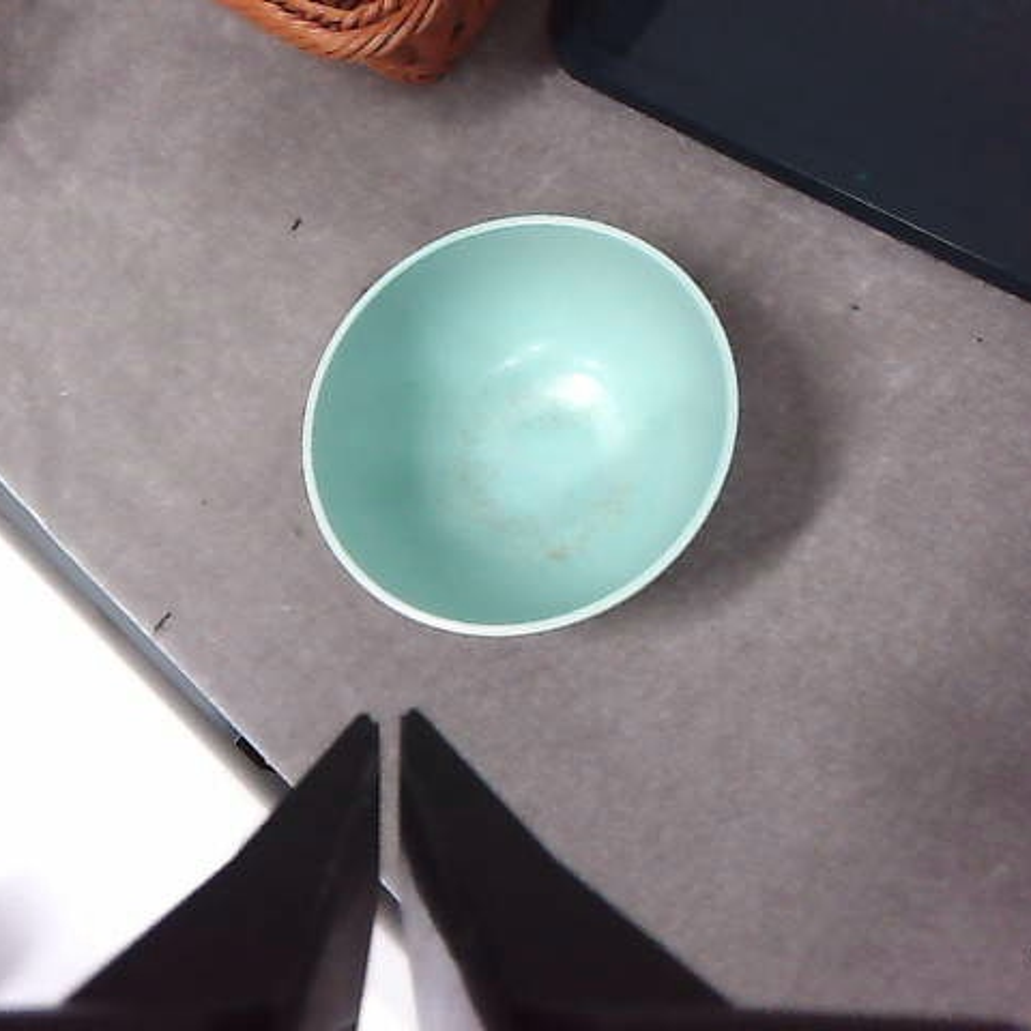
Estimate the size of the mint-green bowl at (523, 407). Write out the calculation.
Real size ≈ 12.0 cm
Edge pixels: (306, 426), (735, 426)
Apparent size = 735 − 306 = 429 px
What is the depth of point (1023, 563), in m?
0.26
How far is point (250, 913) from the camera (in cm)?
7.7
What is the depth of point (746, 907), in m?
0.26
